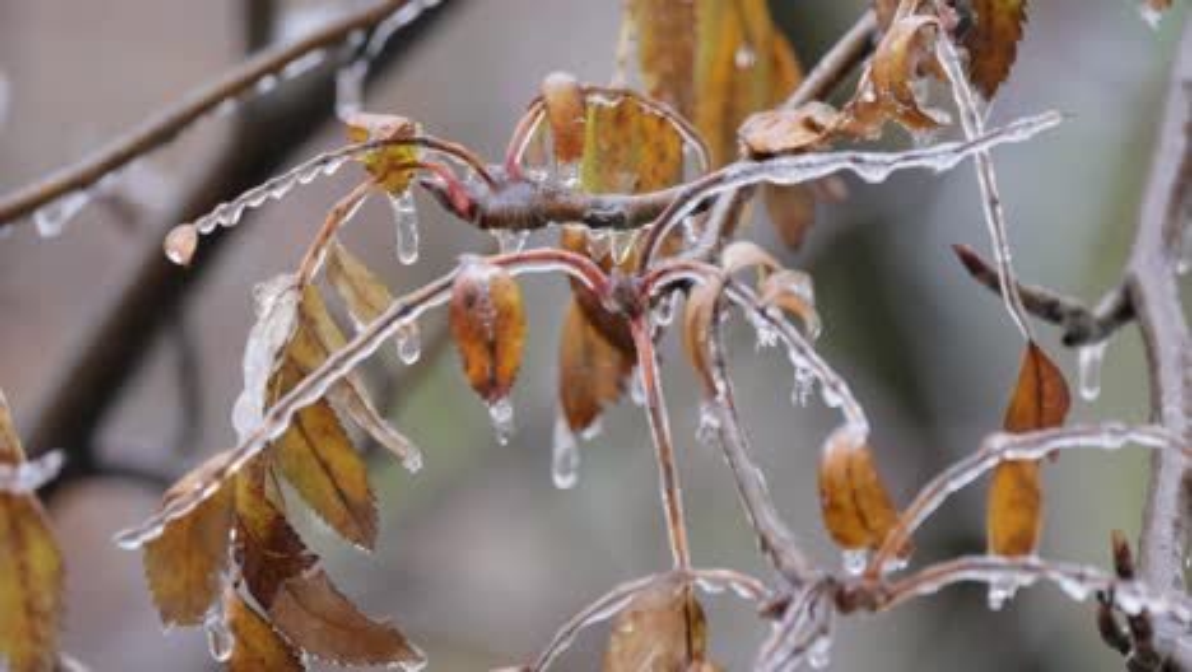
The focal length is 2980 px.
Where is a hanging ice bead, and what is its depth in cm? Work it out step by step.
Location: (406, 227)
Opposite edges: (403, 192), (408, 263)
Apparent size = √((408 − 403)² + (263 − 192)²) = 71 px
Actual size ≈ 1.4 cm
Depth = focal length × actual size / apparent size = 2980 × 1.4 / 71 = 58.8 cm
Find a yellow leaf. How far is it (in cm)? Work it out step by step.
Location: (487, 329)
Opposite edges: (482, 263), (495, 400)
Apparent size = √((495 − 482)² + (400 − 263)²) = 138 px
Actual size ≈ 2.3 cm
Depth = focal length × actual size / apparent size = 2980 × 2.3 / 138 = 49.7 cm
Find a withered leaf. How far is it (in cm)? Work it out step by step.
Location: (1025, 474)
Opposite edges: (1007, 553), (1043, 352)
Apparent size = √((1043 − 1007)² + (553 − 352)²) = 204 px
Actual size ≈ 3.4 cm
Depth = focal length × actual size / apparent size = 2980 × 3.4 / 204 = 49.7 cm
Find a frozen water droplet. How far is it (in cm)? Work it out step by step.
Location: (564, 456)
Opposite edges: (564, 418), (564, 487)
Apparent size = 487 − 418 = 69 px
Actual size ≈ 1.4 cm
Depth = focal length × actual size / apparent size = 2980 × 1.4 / 69 = 60.5 cm
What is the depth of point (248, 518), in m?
0.51
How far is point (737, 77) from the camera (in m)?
0.68
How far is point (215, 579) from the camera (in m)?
0.51
